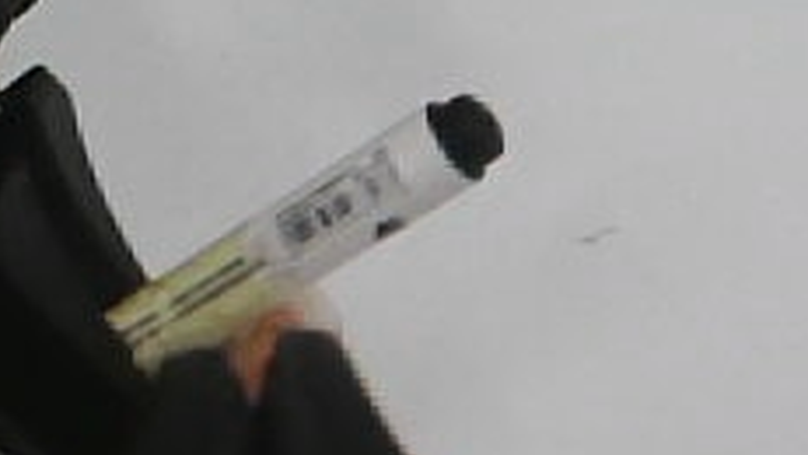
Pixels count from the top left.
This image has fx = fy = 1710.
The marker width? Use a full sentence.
Measured across, the marker comes to 0.015 m.
